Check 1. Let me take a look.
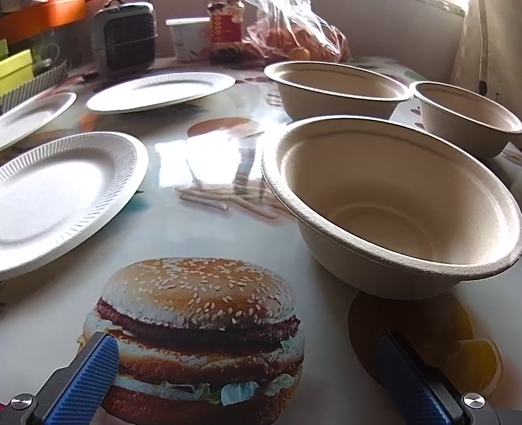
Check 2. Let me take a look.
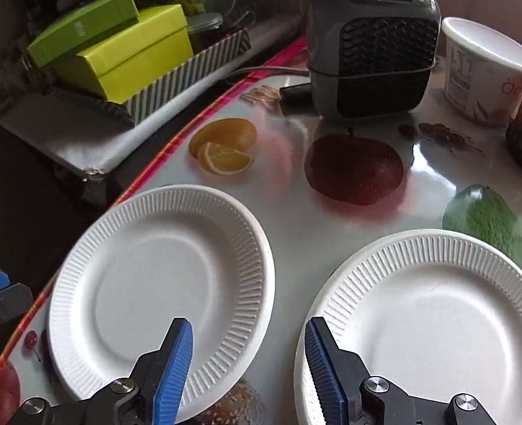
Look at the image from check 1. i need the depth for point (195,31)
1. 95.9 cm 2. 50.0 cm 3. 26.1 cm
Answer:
2
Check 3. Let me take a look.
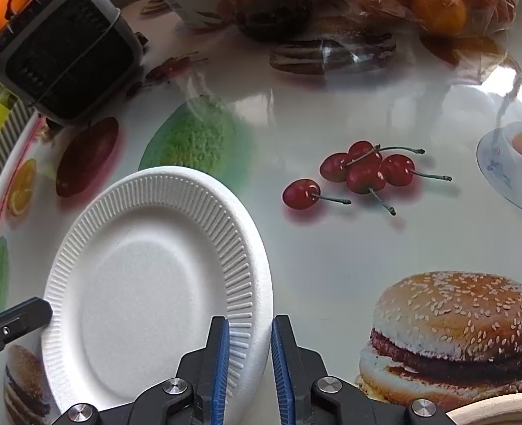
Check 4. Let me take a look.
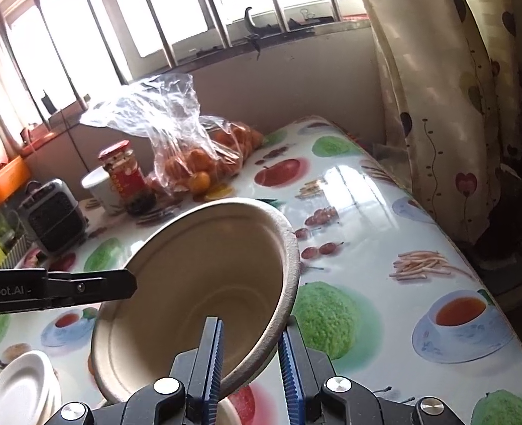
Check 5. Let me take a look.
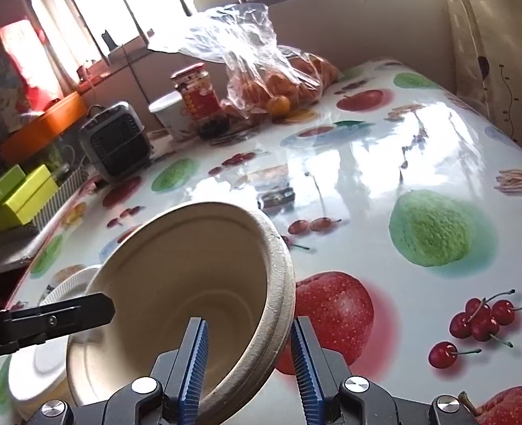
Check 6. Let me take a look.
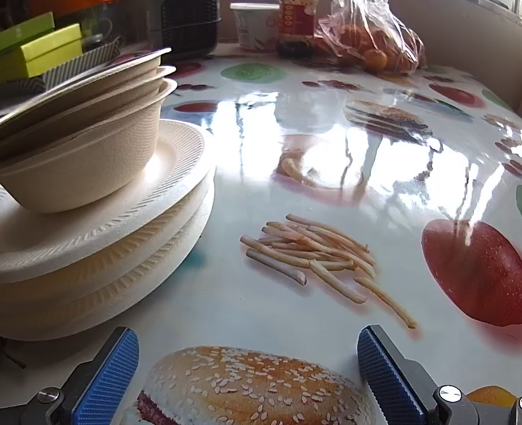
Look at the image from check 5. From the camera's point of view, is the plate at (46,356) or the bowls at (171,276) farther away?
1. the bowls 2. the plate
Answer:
2
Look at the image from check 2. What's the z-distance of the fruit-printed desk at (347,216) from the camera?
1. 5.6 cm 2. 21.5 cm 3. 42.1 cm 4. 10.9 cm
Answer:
2
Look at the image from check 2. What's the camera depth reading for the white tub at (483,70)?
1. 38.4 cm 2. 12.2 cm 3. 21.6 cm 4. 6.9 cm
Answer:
3
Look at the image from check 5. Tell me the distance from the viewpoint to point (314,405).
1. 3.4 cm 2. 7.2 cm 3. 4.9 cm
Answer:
2
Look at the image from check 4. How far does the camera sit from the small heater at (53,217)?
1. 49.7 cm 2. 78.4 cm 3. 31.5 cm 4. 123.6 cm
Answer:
1
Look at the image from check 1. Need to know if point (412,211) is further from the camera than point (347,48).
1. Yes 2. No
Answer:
2
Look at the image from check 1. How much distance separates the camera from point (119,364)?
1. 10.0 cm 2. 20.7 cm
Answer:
1
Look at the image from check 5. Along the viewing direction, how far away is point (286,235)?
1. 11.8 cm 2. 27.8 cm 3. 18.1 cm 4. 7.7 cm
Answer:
2
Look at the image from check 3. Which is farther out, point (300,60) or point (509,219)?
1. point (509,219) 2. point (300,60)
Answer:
2
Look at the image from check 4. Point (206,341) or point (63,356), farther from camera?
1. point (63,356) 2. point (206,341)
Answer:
1
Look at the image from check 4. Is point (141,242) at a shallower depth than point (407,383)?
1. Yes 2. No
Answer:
2
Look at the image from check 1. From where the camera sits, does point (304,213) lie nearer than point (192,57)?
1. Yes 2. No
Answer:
1
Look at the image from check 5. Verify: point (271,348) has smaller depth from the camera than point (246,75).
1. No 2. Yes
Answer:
2
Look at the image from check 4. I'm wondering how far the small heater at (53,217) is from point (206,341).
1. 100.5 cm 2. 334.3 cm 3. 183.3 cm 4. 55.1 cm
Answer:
4
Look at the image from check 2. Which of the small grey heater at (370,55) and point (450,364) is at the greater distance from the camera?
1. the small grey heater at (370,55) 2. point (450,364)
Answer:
1
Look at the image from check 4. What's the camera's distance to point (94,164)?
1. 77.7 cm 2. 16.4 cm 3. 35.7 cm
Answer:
1
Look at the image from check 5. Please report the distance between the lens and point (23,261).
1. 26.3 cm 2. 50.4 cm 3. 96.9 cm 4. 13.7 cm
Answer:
2
